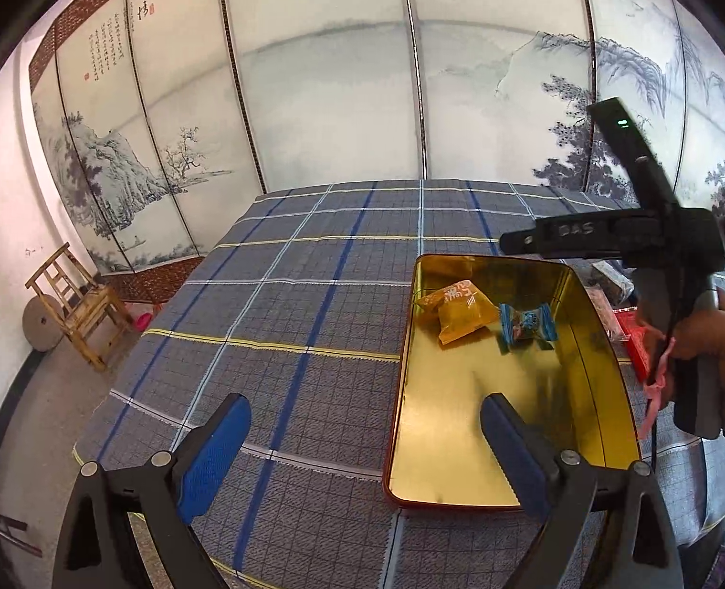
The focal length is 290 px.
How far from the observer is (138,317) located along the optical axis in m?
1.400

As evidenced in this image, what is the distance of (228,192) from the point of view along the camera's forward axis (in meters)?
0.918

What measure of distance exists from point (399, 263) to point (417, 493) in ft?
0.911

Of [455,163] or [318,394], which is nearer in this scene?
[318,394]

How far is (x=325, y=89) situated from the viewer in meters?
0.644

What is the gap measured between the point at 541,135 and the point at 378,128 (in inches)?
17.70

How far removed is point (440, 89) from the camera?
1.971 feet

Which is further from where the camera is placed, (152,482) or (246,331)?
(246,331)

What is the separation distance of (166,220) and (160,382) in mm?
1107

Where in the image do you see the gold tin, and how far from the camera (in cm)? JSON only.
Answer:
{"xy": [464, 476], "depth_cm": 17.1}

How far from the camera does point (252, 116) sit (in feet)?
2.335

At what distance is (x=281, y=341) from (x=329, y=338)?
0.051 m

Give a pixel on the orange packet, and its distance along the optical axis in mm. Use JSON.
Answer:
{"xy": [459, 309], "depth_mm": 261}

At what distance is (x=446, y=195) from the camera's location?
0.544m

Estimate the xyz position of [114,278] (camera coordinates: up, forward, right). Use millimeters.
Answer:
(127, 1329, -1519)

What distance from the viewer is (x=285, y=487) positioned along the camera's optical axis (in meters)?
0.179

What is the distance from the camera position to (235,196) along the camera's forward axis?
0.925 meters

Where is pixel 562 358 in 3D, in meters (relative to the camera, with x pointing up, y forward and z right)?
(-0.059, 0.232, 0.194)
